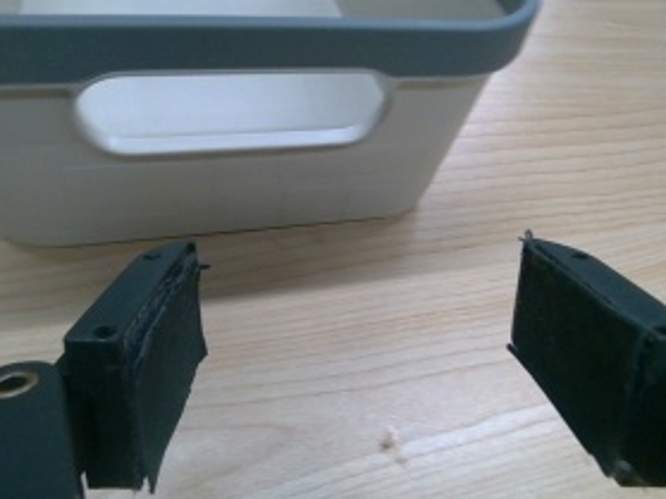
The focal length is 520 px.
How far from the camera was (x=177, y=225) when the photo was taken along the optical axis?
0.182 m

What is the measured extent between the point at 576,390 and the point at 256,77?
0.727ft

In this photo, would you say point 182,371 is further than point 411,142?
No

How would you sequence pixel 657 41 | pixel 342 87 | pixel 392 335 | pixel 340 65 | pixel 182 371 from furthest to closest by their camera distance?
1. pixel 657 41
2. pixel 342 87
3. pixel 392 335
4. pixel 340 65
5. pixel 182 371

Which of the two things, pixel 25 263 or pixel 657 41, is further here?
pixel 657 41

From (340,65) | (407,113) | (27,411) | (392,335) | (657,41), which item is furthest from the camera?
(657,41)

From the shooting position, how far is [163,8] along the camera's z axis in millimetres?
288

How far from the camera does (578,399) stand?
86 mm

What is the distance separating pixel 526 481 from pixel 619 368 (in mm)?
102

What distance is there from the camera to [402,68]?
140 millimetres

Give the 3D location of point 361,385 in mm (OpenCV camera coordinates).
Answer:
(9, 44, 170)

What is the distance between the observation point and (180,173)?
0.155 metres

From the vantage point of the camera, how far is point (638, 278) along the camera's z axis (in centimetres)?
22.4

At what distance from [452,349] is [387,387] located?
0.096 feet

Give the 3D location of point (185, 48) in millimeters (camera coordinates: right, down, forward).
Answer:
(-34, -47, 118)

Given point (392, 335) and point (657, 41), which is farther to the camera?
point (657, 41)

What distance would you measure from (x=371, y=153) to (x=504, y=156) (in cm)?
11.2

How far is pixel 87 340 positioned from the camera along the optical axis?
6.6 centimetres

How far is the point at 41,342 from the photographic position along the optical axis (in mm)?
159

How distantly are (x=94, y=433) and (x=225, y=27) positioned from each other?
0.090 metres

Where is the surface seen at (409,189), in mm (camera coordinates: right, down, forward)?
(29, -23, 202)

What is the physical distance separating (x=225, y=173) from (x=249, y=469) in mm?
88

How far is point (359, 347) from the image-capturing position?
0.179 meters
